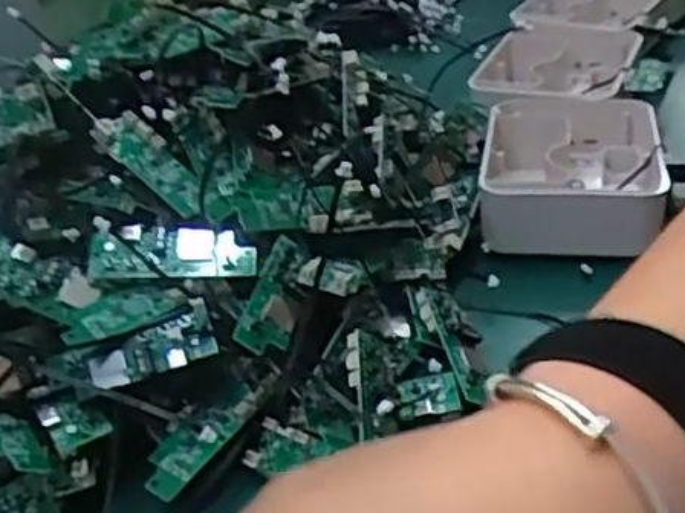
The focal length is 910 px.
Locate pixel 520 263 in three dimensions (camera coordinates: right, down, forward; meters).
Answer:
(0.097, 0.004, 0.492)

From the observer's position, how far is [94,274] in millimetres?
391

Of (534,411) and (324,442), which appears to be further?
(324,442)

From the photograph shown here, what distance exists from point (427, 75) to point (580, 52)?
15.4cm

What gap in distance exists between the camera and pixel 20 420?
1.220 feet

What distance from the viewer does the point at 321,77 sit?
1.595 ft

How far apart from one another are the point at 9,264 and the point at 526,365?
0.23 m

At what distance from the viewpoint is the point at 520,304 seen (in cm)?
46.0

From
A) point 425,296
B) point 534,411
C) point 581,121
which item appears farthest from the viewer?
point 581,121

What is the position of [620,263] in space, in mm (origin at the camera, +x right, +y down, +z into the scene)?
(147, 4, 473)

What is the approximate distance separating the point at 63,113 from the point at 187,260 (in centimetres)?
9.7

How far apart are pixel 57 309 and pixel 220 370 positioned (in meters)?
0.07

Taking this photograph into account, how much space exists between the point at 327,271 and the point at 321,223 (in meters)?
0.03

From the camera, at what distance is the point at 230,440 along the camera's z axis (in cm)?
37.7

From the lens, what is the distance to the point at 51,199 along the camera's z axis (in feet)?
1.40

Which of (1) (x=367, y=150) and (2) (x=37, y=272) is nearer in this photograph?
(2) (x=37, y=272)

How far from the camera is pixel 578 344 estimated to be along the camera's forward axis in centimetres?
24.5

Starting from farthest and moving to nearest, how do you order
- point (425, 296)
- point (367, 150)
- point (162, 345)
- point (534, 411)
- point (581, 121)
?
point (581, 121), point (367, 150), point (425, 296), point (162, 345), point (534, 411)

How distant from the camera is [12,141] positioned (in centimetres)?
41.3

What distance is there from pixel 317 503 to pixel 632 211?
311mm

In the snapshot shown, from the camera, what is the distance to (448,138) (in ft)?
1.75

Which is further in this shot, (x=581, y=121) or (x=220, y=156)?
(x=581, y=121)

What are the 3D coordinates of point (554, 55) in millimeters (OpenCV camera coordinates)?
(151, -143, 639)
